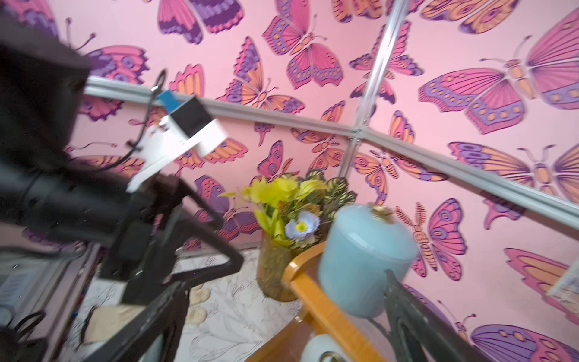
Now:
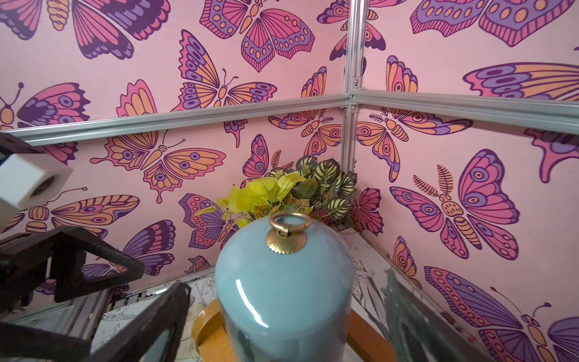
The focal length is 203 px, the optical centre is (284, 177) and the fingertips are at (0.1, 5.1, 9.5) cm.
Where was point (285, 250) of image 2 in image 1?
[385, 221]
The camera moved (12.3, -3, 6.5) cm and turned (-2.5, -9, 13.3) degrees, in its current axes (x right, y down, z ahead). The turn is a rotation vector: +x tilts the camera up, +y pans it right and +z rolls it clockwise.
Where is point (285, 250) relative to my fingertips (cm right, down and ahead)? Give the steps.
Match in image 1: (385, 221)
Lens distortion: small
Corrected for the turn = (385, 221) rotated by (2.5, 9, -13.3) degrees = (435, 185)
Parallax in x = 435 - 285 = 150 px
Pixels from centre = 435 - 284 = 151 px
Depth = (focal length × move right - pixels from centre × move ahead) / parallax = (203 × 12.3 - 151 × 6.5) / 150 = (2496.9 - 981.5) / 150 = 1515.4 / 150 = 10.1 cm
Right of the camera ≈ 0.0 cm
Down from the camera ≈ 3.4 cm
Offset = (right, down, depth) - fingertips = (0.0, 3.4, 10.1) - (0.1, 5.1, 9.5) = (-0.1, -1.7, 0.6) cm
Is that point where the fingertips would close? maybe
